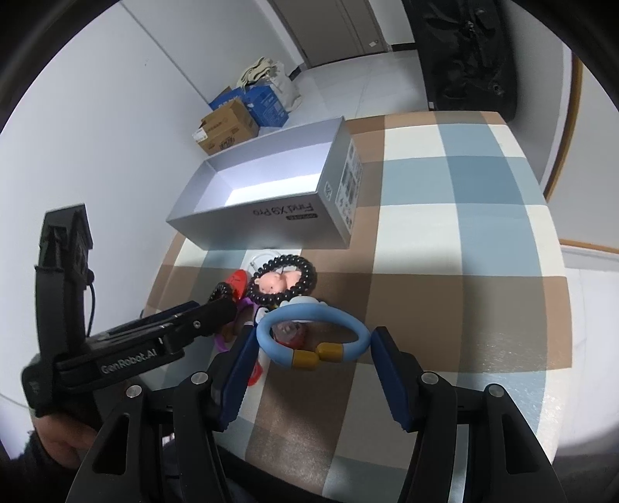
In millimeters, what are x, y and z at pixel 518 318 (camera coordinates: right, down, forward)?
(126, 31, 107)

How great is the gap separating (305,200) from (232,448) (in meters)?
0.191

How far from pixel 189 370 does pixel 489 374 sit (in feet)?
0.792

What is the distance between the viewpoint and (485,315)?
0.389 ft

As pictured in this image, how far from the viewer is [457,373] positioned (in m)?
0.112

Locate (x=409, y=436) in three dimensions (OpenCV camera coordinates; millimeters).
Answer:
(54, 97, 106)

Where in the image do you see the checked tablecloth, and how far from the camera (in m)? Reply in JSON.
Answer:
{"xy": [464, 240], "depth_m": 0.146}

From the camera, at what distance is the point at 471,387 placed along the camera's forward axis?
0.340 ft

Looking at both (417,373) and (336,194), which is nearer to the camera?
(417,373)

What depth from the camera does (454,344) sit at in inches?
4.74

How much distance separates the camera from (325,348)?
10.2 centimetres

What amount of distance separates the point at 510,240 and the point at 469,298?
58 millimetres

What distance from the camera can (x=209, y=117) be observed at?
968mm

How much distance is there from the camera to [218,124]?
902 mm

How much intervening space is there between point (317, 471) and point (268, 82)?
159.6cm

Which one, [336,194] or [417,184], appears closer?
[336,194]

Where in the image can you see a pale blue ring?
[309,323]

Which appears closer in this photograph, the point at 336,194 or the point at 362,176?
the point at 336,194

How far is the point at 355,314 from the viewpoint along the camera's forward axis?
157mm
